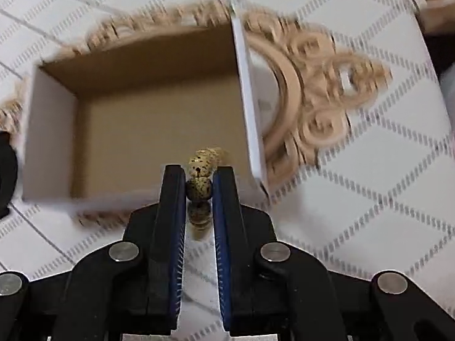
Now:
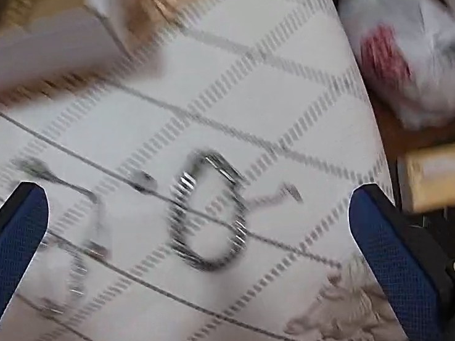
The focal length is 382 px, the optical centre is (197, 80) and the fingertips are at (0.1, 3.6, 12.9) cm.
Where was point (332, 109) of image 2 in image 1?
[443, 253]
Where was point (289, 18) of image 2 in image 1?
[418, 166]
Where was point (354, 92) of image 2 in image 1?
out of view
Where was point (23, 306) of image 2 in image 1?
out of view
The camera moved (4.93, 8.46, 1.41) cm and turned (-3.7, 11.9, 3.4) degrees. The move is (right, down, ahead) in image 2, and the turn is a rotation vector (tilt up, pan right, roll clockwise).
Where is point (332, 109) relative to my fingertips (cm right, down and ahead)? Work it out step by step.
Same point in image 1: (443, 253)
Lens distortion: too large to triangulate
Estimated depth ≈ 24.8 cm
Right of the camera ≈ 9.2 cm
Down from the camera ≈ 2.0 cm
From the fingertips = (right, down, depth) - fingertips = (9.2, 2.0, 24.8) - (0.1, 3.6, 12.9) = (9.1, -1.6, 11.9) cm
If I closed now, would that point be between the fingertips? no
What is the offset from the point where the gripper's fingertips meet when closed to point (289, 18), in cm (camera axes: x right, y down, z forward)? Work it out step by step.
Same point in image 1: (418, 166)
Lens distortion: too large to triangulate
Estimated depth ≈ 27.6 cm
Right of the camera ≈ 6.9 cm
Down from the camera ≈ -4.6 cm
From the fingertips = (right, down, depth) - fingertips = (6.9, -4.6, 27.6) - (0.1, 3.6, 12.9) = (6.8, -8.2, 14.7) cm
If I closed now, would that point be between the fingertips? no
